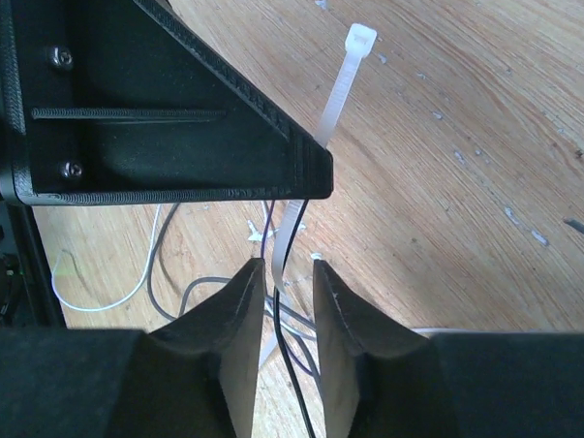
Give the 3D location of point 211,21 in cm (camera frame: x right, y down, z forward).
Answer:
(-6.4, -15.8, 30.6)

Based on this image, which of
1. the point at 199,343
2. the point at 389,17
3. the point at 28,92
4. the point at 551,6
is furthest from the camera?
the point at 389,17

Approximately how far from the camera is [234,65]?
0.282 metres

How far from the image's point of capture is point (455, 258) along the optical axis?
0.183 metres

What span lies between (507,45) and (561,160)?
0.067 m

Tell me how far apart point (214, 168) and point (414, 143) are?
0.442 ft

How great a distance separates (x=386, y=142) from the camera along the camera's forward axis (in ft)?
0.696

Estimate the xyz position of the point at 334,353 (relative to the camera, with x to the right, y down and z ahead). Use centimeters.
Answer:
(0.9, 2.8, 7.9)

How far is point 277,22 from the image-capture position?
0.271 meters

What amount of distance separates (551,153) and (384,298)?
104 millimetres

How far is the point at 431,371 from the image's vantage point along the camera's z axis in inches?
1.39

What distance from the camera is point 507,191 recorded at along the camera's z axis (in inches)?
7.00

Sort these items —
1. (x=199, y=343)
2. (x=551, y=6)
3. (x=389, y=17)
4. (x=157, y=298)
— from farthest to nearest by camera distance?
(x=157, y=298) → (x=389, y=17) → (x=551, y=6) → (x=199, y=343)

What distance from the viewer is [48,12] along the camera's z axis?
3.91 inches

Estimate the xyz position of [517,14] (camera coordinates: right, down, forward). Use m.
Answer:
(0.116, -0.106, 0.193)

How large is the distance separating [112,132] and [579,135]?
0.628ft

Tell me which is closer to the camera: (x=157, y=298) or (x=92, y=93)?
(x=92, y=93)

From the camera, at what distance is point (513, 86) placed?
0.186m

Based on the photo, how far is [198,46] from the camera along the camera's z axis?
99 mm

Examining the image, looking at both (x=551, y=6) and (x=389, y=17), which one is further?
(x=389, y=17)

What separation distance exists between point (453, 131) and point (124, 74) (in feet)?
0.522

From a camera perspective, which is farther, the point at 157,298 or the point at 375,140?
the point at 157,298

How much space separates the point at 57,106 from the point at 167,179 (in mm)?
34
